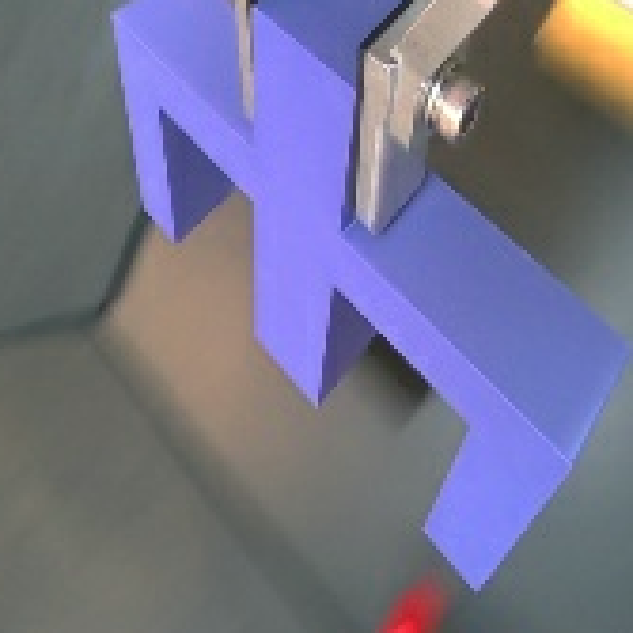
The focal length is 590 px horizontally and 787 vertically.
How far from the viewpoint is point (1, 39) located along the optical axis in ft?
1.33

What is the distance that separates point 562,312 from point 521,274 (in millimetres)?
11

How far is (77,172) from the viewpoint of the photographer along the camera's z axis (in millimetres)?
484

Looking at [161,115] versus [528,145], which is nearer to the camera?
[161,115]

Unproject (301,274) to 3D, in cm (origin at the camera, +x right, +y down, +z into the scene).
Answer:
(-0.4, -0.9, 16.5)

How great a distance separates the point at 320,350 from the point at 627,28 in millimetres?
253

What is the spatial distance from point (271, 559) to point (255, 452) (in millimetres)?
64

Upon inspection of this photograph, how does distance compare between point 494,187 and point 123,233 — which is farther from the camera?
point 123,233

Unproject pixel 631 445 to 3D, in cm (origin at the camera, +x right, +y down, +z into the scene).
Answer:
(19.6, 6.0, 37.9)

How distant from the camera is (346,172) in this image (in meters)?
0.13

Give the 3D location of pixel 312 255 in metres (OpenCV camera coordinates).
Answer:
(-0.001, -0.012, 0.156)

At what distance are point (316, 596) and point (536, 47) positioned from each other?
0.34 meters

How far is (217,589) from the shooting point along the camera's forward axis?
0.47 meters

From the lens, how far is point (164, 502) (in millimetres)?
491

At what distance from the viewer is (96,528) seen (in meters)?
0.48

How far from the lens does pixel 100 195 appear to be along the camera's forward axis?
0.50 meters

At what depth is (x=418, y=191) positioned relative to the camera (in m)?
0.15

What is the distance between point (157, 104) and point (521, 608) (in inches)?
14.01

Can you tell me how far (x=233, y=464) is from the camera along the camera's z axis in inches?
19.44

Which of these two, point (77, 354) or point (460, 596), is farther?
point (77, 354)

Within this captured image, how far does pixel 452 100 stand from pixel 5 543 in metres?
0.47

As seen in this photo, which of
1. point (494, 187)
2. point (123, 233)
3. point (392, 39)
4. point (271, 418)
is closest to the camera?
point (392, 39)

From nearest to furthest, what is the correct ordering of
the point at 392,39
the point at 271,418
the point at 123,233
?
1. the point at 392,39
2. the point at 271,418
3. the point at 123,233
